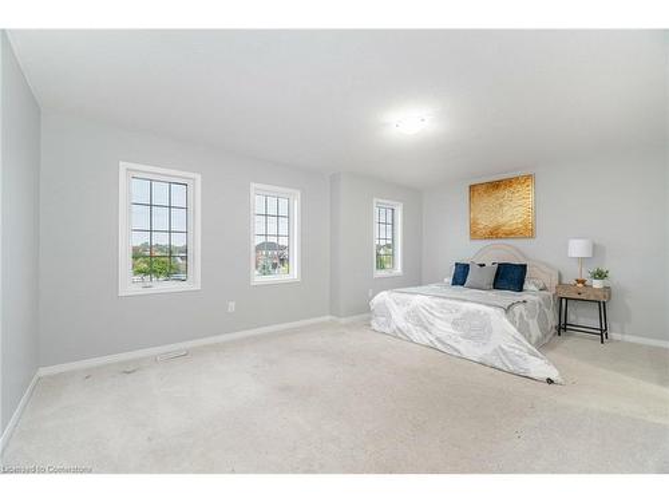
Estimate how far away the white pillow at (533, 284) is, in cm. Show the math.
Edges: (523, 285), (546, 287)
Real span ≈ 31.6 cm
Span in pixels = √((546 − 523)² + (287 − 285)²) = 23 px
Focal length ≈ 300 px
Distance = focal length × real span ÷ span in pixels = 300 × 31.6 ÷ 23 = 412.2 cm
